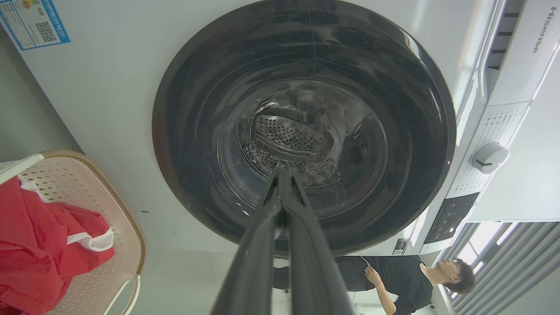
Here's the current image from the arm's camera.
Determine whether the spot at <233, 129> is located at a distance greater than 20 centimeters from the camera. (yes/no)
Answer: yes
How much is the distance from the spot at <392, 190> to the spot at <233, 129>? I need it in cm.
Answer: 30.3 centimeters
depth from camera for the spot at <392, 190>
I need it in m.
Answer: 0.381 meters
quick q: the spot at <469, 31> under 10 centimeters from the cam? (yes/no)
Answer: no
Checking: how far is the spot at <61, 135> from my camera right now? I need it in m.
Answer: 0.411 meters
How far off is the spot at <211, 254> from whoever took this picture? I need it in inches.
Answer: 23.6 inches
